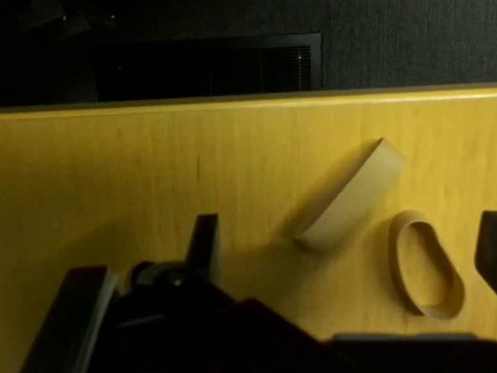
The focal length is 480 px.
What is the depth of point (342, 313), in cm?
22.6
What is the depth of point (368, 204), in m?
0.202
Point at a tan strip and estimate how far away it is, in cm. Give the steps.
Position in the image: (446, 309)
Endpoints: (394, 283), (447, 254)
Span in pixels = sqrt((447 - 394)^2 + (283 - 254)^2) = 60 px
True span: about 2.7 cm
Distance from the camera = focal length * true span / span in pixels = 480 * 2.7 / 60 = 21.6 cm
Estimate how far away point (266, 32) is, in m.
0.911
